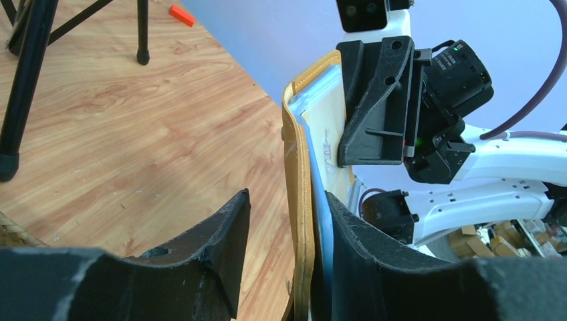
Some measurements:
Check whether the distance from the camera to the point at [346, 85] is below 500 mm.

Yes.

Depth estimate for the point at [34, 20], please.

207 mm.

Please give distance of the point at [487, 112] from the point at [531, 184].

269 mm.

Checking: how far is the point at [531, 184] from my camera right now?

411 mm.

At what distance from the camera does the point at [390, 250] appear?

76 mm.

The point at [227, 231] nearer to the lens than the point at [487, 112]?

Yes.

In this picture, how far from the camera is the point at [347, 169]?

199 mm.

